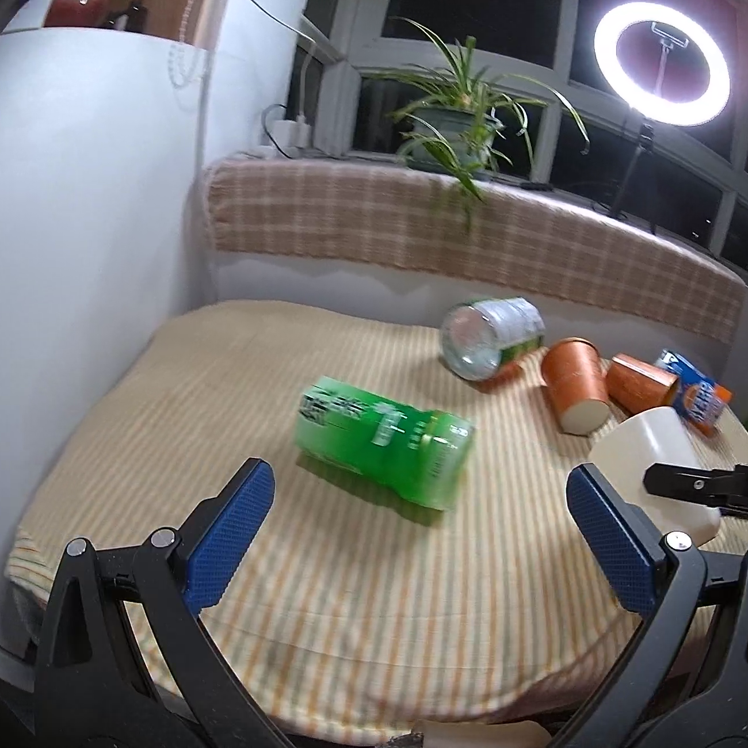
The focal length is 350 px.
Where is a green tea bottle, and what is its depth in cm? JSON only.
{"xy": [410, 450], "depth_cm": 20.9}
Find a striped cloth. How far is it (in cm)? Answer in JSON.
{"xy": [369, 611], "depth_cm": 16.5}
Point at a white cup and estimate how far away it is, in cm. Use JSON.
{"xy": [653, 437], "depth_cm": 18.2}
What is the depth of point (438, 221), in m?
0.436
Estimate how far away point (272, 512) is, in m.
0.209
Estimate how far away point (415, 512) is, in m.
0.232
